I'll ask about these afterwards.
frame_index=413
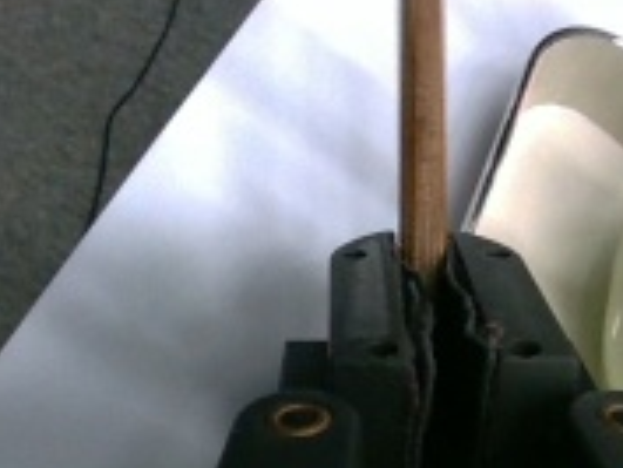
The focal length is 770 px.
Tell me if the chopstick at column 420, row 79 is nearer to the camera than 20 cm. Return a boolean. true
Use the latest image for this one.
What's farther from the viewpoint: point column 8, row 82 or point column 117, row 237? Point column 8, row 82, by depth.
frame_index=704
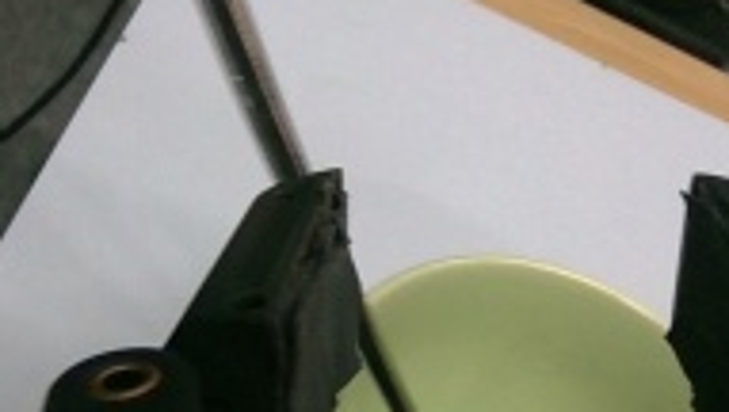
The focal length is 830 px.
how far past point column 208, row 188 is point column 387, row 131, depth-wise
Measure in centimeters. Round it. Roughly 5 cm.
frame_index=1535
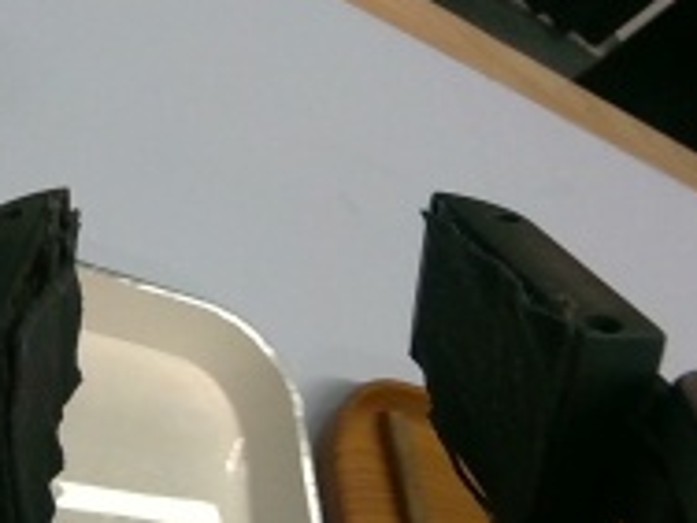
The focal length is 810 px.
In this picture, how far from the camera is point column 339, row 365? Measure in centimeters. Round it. Estimated at 27 cm.
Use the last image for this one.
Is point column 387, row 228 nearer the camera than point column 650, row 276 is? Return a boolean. true
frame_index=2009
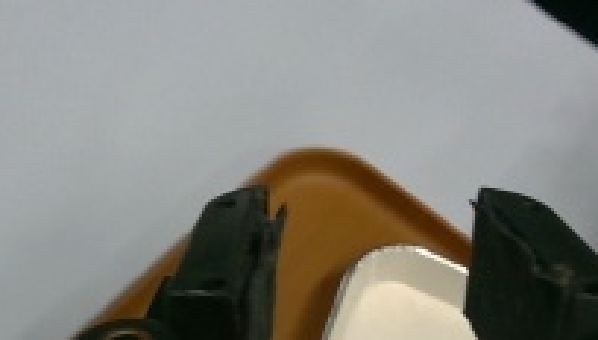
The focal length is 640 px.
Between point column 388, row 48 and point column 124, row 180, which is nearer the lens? Point column 124, row 180 is in front.
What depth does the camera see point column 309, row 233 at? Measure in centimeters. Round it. Maybe 27 cm.
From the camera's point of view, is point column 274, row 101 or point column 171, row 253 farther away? Point column 274, row 101 lies farther out.
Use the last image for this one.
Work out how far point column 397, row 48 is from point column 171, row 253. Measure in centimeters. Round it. roughly 19 cm
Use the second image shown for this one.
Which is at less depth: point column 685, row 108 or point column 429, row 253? That would be point column 429, row 253.
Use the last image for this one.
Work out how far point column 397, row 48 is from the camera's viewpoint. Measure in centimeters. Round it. I'd estimate 36 cm.
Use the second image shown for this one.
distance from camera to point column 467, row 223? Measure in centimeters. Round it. It's roughly 28 cm from the lens.
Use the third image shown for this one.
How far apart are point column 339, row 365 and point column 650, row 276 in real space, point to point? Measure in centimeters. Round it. It's about 27 cm.
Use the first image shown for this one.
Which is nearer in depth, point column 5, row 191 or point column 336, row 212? It looks like point column 336, row 212 is nearer.
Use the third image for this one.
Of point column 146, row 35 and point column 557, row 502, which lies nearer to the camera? Point column 557, row 502 is closer to the camera.
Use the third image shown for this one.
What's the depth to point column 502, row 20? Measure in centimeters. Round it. Maybe 240 cm.
